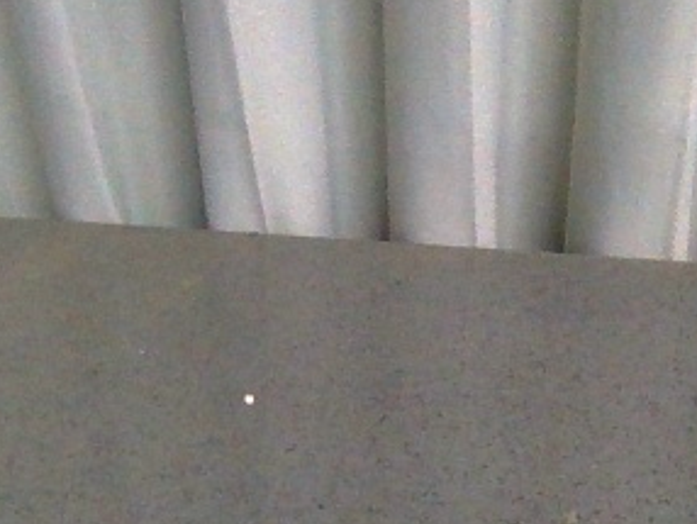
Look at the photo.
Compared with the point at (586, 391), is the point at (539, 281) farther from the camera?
yes
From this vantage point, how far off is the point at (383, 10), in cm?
63.9
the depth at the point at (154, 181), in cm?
74.3
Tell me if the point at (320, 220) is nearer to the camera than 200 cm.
yes
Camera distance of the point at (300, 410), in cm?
53.9
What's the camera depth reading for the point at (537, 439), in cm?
50.3
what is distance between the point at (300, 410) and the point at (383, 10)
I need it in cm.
26.6
